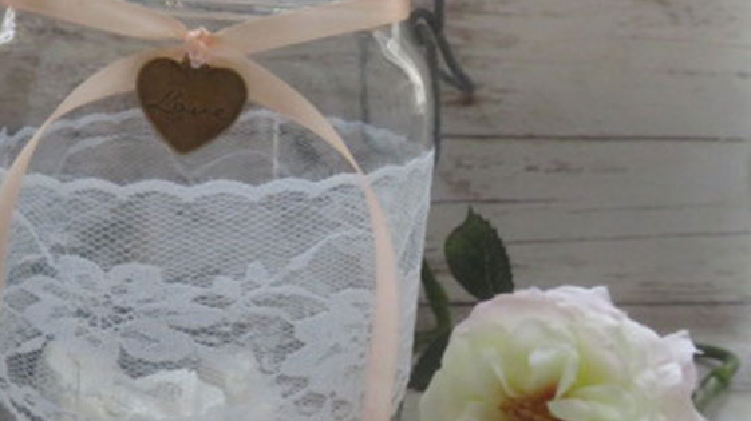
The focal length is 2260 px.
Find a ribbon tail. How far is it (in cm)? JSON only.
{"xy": [372, 416], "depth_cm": 50.4}
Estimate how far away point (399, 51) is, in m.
0.534
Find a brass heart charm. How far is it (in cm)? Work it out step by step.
Location: (189, 100)
Edges: (137, 90), (240, 110)
Apparent size = √((240 - 137)² + (110 - 90)²) = 105 px
True size ≈ 2.3 cm
Depth = focal length · true size / apparent size = 2260 · 2.3 / 105 = 49.5 cm
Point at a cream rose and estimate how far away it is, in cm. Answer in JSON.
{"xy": [549, 401], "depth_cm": 51.9}
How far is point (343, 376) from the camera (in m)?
0.519
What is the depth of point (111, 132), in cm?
54.0
